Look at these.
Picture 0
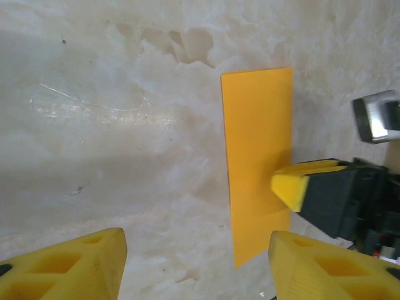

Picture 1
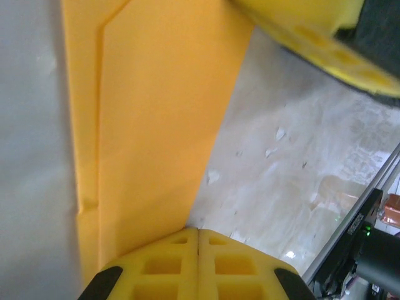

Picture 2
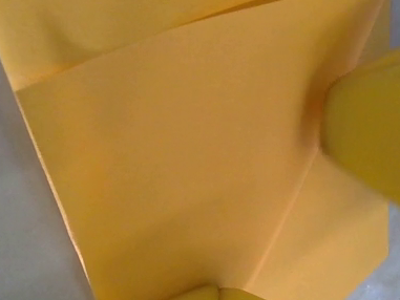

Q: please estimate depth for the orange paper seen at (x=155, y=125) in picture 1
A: 7.1 cm
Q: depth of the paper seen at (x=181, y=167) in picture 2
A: 7.5 cm
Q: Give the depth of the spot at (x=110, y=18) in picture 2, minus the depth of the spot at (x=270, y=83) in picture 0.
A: -18.0 cm
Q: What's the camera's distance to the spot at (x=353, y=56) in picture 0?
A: 34.9 cm
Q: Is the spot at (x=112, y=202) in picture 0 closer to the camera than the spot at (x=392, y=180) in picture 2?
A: no
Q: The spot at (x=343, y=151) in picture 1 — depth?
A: 20.1 cm
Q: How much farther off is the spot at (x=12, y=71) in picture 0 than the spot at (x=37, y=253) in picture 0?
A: 4.8 cm
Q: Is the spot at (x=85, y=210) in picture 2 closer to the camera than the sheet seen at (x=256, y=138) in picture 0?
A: yes
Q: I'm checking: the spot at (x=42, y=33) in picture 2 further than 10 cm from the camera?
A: no
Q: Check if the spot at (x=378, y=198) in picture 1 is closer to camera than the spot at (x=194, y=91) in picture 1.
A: no
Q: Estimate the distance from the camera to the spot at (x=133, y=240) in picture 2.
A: 7.4 cm
